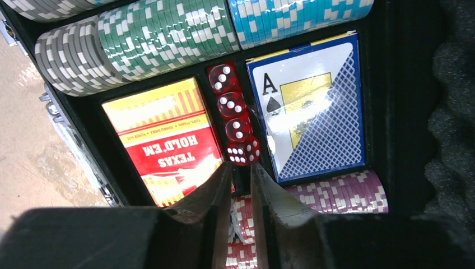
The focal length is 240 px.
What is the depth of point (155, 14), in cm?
11.8
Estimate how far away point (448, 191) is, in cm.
14.8
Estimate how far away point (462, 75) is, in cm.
11.8
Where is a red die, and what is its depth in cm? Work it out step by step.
Position in the image: (231, 105)
Opposite edges: (218, 109), (244, 100)
Size in the image = √((244 - 218)² + (109 - 100)²) = 28 px
Physical size ≈ 1.8 cm
Depth = focal length × physical size / size in the image = 240 × 1.8 / 28 = 15.4 cm
